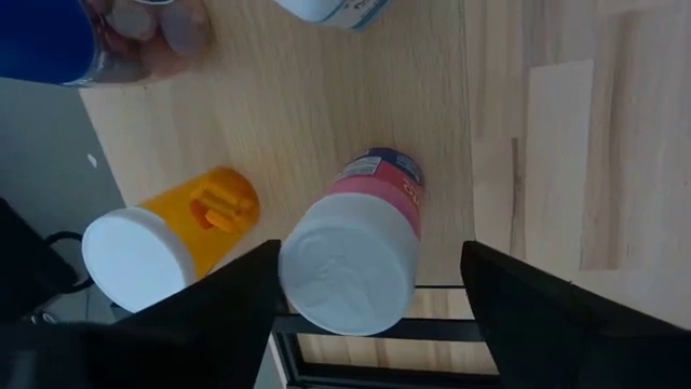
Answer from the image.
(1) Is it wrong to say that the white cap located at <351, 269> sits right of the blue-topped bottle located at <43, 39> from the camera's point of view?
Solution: No
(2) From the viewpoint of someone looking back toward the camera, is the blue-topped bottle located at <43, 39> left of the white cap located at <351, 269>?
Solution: No
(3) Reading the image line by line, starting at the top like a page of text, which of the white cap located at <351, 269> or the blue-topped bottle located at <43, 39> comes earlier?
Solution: The blue-topped bottle
